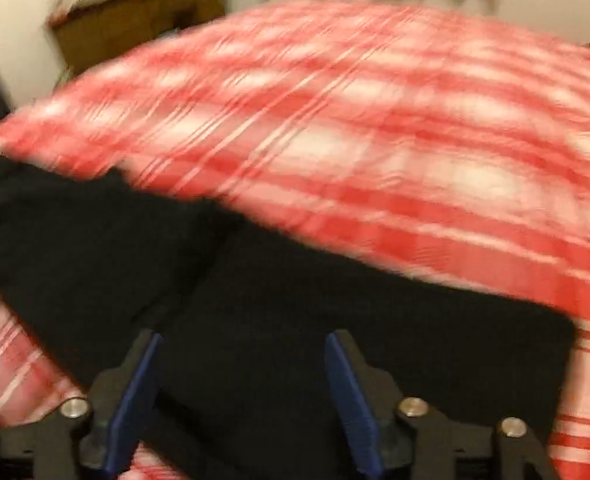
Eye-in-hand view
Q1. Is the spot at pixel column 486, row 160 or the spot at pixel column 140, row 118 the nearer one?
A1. spot at pixel column 486, row 160

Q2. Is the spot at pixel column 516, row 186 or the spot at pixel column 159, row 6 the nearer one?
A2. spot at pixel column 516, row 186

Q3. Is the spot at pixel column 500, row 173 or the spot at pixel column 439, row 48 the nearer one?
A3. spot at pixel column 500, row 173

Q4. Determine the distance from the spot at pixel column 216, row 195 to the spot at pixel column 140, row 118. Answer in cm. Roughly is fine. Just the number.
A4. 23

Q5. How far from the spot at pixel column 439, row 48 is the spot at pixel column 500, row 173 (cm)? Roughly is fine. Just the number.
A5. 45

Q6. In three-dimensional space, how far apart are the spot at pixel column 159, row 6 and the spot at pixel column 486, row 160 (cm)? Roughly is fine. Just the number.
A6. 216

